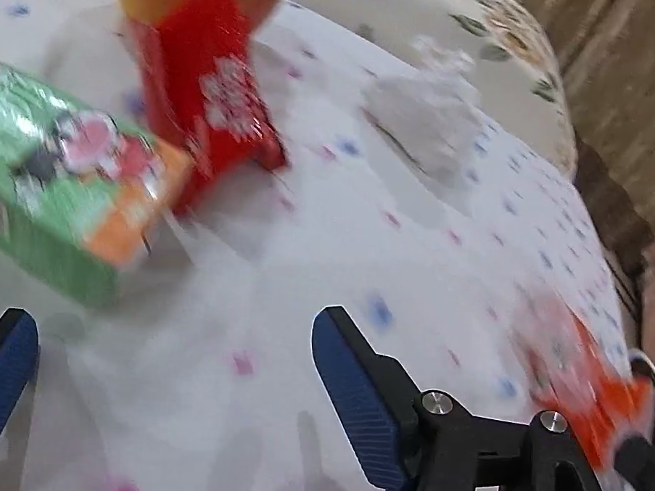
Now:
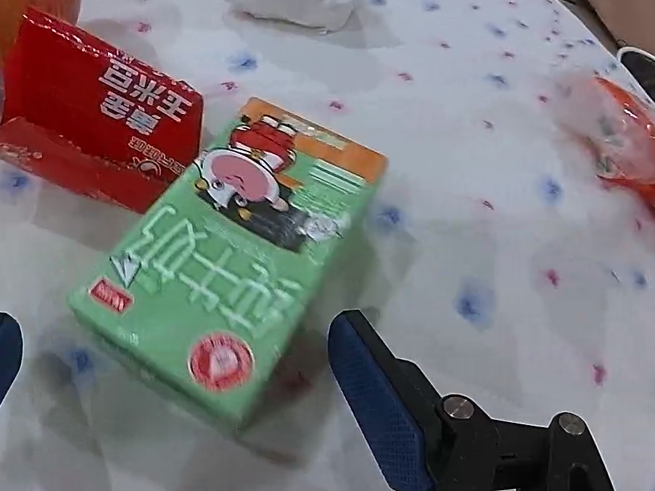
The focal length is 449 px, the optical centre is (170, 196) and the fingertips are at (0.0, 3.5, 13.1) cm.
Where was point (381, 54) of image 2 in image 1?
[450, 211]
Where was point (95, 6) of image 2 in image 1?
[268, 35]
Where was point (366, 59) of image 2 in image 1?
[437, 207]
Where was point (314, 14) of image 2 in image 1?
[420, 151]
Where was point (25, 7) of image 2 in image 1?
out of view
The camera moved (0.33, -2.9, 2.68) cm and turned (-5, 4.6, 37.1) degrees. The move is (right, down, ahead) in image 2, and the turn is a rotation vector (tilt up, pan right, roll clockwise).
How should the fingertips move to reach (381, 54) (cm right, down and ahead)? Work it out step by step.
Same point in image 1: (450, 211)
Lens distortion: too large to triangulate
Depth ≈ 19.5 cm
Right of the camera ≈ 10.3 cm
Down from the camera ≈ -7.0 cm
From the fingertips = (right, down, depth) − fingertips = (10.3, -7.0, 19.5) − (0.0, 3.5, 13.1) = (10.3, -10.5, 6.4) cm
Between the fingers? no
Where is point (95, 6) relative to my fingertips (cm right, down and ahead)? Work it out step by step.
Same point in image 1: (268, 35)
Lens distortion: large, but it has little effect on this depth
Without the rotation = (268, 35) rotated by (5, -4.6, -37.1) degrees = (104, -24)
Disparity in y = -24 − 6 = -30 px
Pixels from centre = -24 − 196 = -220 px
Depth = (focal length × move down − pixels from centre × move ahead) ÷ disparity = (449 × (-2.9) − (-220) × 2.68) ÷ (-30) = (-1302.1 − (-589.6)) ÷ (-30) = -712.5 ÷ (-30) = 23.8 cm
Right of the camera ≈ -4.3 cm
Down from the camera ≈ -10.8 cm
From the fingertips = (right, down, depth) − fingertips = (-4.3, -10.8, 23.8) − (0.0, 3.5, 13.1) = (-4.3, -14.3, 10.7) cm
Between the fingers? no
